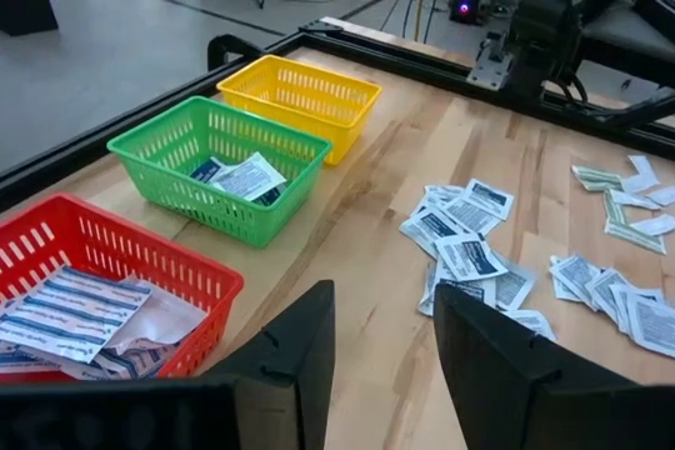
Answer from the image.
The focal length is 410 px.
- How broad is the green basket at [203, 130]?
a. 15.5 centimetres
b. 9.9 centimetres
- a
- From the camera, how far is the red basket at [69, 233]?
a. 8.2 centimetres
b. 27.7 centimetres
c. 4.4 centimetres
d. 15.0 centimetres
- b
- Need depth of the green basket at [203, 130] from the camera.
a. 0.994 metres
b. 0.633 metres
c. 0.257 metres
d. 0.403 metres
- d
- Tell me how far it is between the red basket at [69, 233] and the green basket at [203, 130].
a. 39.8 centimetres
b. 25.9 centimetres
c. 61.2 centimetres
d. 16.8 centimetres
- d
